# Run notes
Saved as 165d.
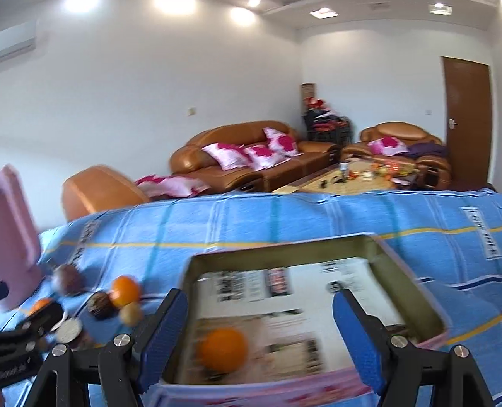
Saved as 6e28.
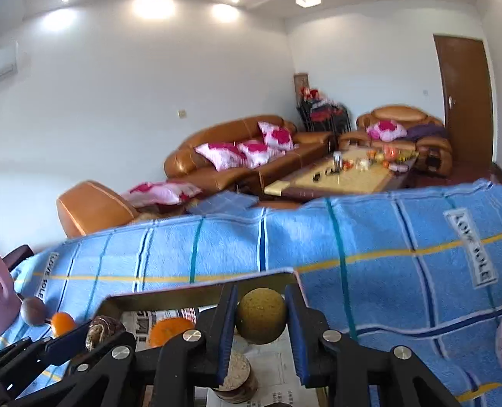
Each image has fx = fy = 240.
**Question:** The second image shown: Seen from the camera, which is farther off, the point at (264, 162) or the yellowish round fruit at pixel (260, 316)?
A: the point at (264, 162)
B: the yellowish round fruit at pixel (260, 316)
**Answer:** A: the point at (264, 162)

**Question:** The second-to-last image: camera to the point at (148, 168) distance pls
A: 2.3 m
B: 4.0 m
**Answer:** A: 2.3 m

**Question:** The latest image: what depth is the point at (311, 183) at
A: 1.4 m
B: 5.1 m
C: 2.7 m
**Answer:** A: 1.4 m

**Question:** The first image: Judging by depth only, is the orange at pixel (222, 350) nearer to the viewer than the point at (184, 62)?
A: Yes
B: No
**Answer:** A: Yes

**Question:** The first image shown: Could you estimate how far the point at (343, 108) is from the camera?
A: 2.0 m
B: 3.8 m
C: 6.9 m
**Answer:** B: 3.8 m

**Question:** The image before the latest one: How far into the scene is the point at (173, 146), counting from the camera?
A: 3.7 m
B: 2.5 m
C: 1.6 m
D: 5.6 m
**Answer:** B: 2.5 m

